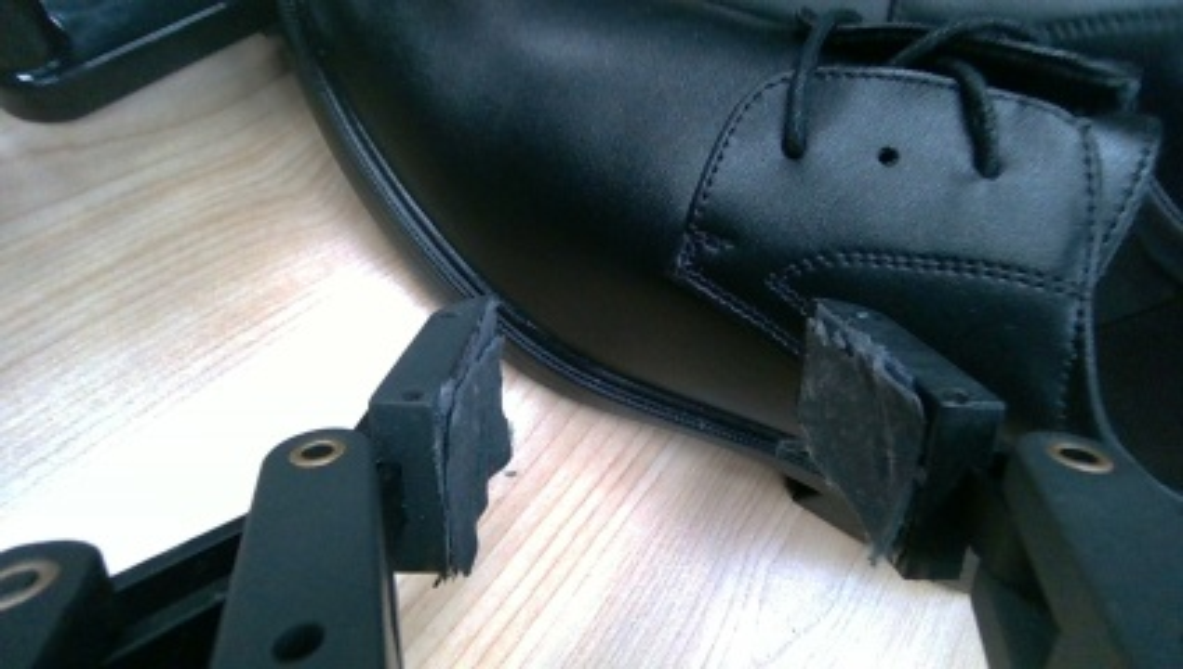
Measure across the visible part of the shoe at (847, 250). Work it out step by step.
Actual size ≈ 15.6 cm
Edges: (380, 220), (1107, 268)
Size in the image = sqrt((1107 - 380)^2 + (268 - 220)^2) = 729 px
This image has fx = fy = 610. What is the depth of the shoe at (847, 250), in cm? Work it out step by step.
Distance from the camera = focal length * actual size / size in the image = 610 * 15.6 / 729 = 13.1 cm
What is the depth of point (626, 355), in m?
0.159
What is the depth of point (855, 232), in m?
0.108
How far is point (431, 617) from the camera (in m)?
0.140
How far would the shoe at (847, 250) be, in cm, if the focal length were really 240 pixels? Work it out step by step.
Distance from the camera = focal length * actual size / size in the image = 240 * 15.6 / 729 = 5.1 cm
